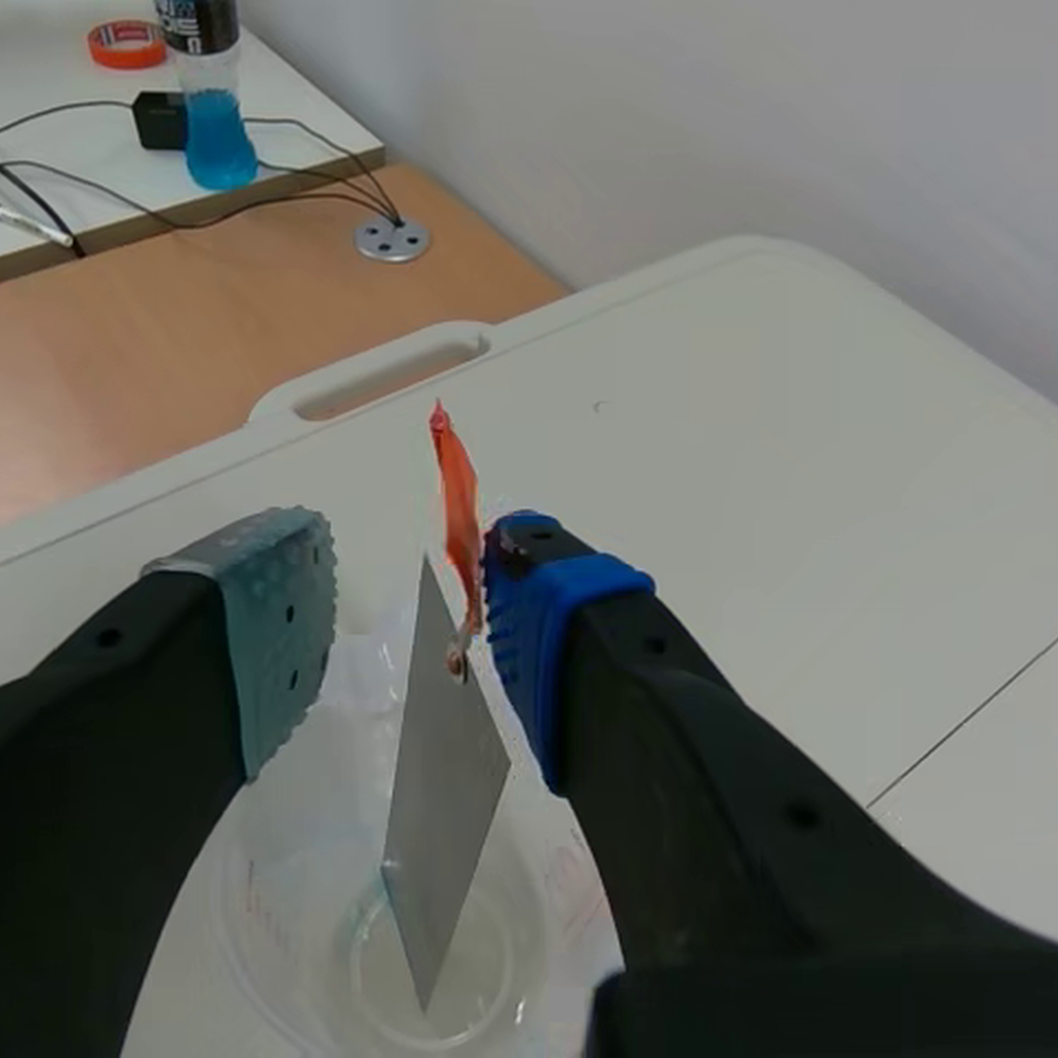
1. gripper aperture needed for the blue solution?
2.2 inches
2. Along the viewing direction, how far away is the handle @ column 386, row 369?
16.7 inches
